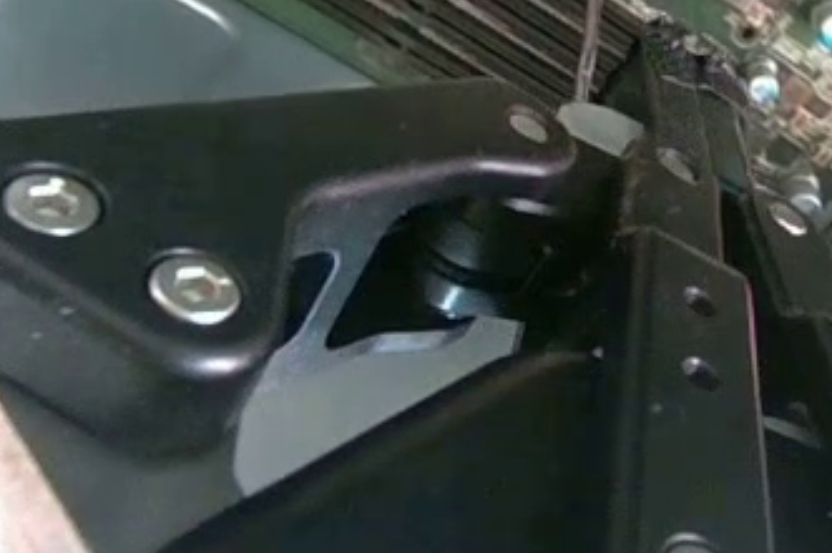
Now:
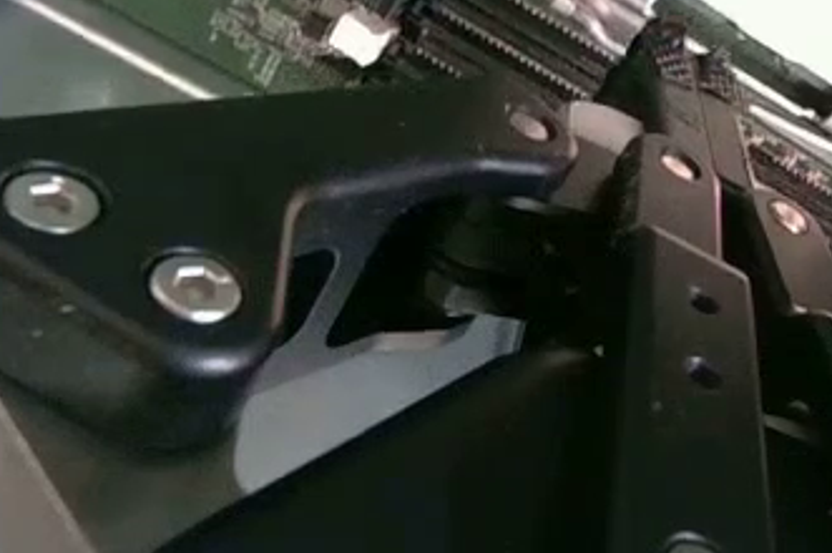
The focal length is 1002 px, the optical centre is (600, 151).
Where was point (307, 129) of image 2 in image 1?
on the gripper
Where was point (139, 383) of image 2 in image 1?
on the gripper
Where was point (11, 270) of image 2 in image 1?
on the gripper
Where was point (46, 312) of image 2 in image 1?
on the gripper
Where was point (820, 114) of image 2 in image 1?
out of view
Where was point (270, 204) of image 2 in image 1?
on the gripper
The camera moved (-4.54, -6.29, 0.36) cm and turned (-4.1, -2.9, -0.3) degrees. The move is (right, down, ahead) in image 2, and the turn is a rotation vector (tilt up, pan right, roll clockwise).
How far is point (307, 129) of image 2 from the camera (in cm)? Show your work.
Same point in image 1: it moves with the camera, so can't triangulate
Estimated depth: about 9.2 cm
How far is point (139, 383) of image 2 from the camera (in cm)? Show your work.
Same point in image 1: it moves with the camera, so can't triangulate
Estimated depth: about 6.6 cm
